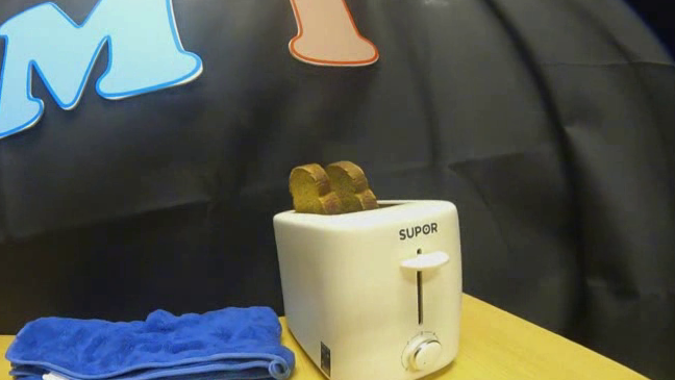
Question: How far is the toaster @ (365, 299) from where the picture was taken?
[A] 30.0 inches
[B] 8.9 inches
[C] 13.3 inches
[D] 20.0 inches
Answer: B

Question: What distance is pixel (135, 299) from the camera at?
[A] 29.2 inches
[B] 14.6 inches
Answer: B

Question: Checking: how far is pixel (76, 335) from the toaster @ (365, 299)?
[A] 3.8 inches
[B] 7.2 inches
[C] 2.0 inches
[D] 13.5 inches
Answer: D

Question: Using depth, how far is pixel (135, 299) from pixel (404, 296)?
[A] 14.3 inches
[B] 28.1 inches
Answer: A

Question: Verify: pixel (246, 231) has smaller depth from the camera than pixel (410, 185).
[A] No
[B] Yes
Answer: B

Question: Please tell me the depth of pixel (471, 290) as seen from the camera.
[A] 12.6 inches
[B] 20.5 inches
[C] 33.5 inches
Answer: B

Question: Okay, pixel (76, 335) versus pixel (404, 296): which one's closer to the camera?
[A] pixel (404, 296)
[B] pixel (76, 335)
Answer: A

